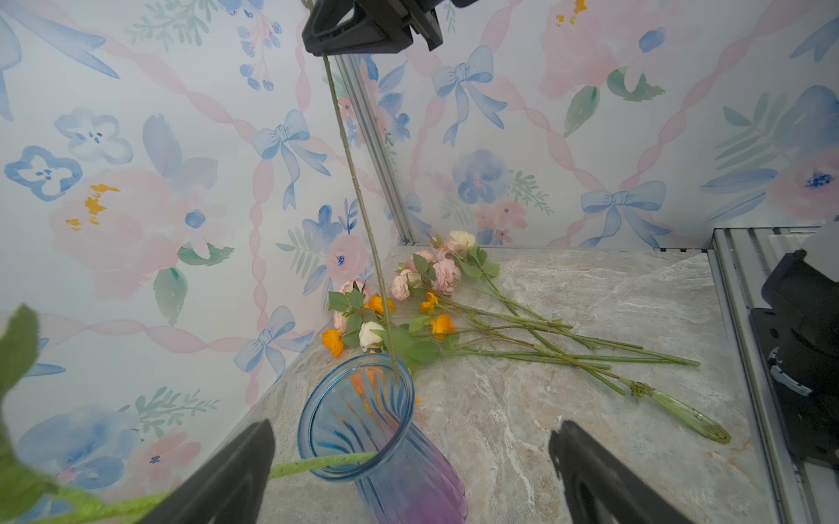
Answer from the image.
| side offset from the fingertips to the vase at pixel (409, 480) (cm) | 0.1 to the left |
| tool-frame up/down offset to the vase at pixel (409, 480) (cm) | 18.6 down |
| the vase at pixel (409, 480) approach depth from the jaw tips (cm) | 9.3 |
